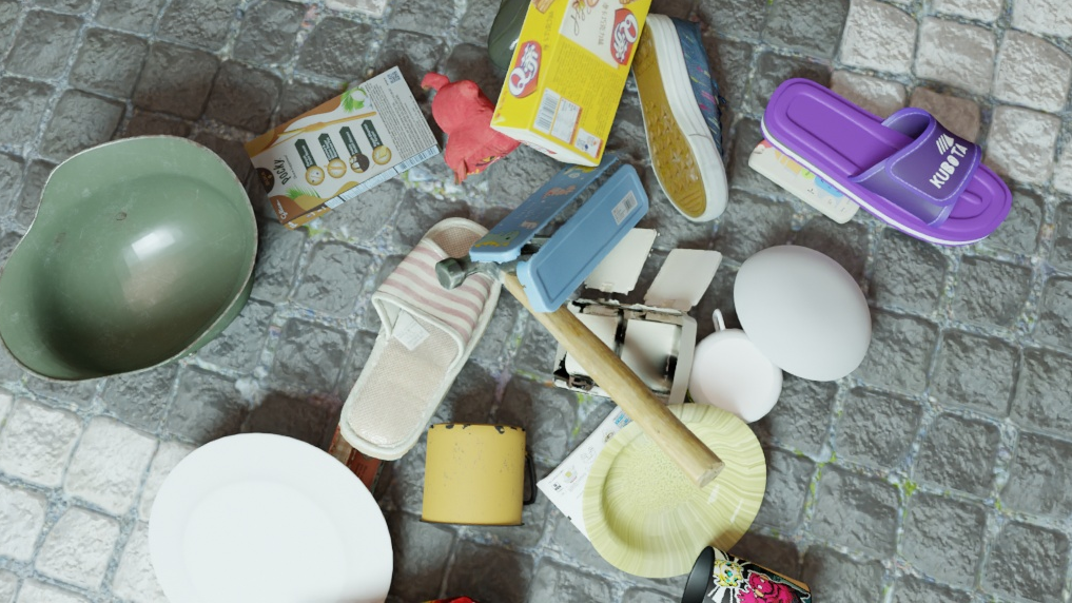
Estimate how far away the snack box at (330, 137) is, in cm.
105.1
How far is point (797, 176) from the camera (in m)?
1.015
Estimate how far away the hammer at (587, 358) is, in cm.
90.8
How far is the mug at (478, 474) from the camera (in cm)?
94.6
